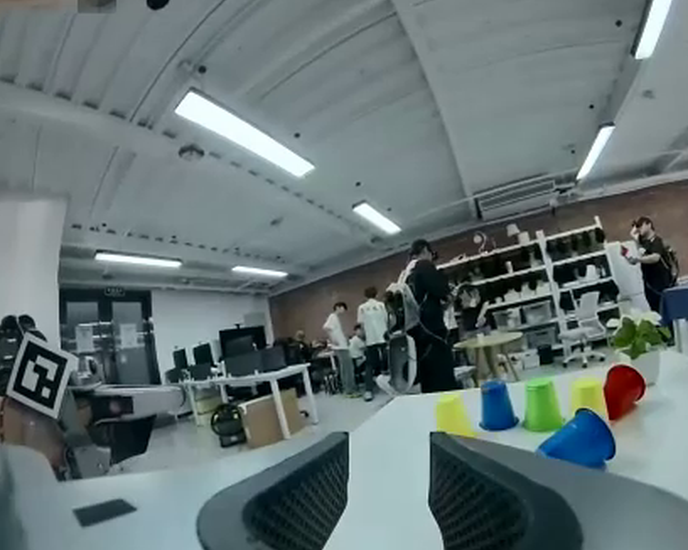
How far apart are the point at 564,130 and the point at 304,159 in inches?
121.03

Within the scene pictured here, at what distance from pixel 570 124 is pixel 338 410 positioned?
476.7 centimetres

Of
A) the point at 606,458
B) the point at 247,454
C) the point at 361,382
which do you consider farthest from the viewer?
the point at 361,382

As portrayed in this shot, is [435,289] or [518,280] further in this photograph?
[518,280]

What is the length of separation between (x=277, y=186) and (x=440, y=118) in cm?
196.7

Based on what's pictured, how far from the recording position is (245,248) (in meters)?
4.587

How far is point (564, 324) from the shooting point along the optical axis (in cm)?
284.1

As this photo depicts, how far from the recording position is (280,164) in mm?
2124

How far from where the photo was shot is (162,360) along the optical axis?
14.244 feet

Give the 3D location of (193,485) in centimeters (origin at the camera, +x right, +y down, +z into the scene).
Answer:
(-135.8, 168.9, 161.7)

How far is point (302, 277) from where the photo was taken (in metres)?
5.755

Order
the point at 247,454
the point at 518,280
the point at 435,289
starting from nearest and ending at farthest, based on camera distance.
the point at 435,289 < the point at 247,454 < the point at 518,280

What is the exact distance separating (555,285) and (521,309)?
64.6 cm

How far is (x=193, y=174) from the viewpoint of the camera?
2.515 metres

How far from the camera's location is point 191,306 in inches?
198.96

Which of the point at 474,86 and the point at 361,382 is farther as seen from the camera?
the point at 361,382

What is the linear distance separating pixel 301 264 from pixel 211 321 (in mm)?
2290

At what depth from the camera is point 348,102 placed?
80.50 inches

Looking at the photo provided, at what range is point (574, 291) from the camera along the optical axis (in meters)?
2.903

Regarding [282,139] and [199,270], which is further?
[199,270]

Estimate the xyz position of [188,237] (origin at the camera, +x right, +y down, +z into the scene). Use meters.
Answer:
(-2.365, -0.610, 3.704)

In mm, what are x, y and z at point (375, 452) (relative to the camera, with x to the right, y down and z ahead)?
(48, 325, 399)

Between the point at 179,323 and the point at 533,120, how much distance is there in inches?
256.76
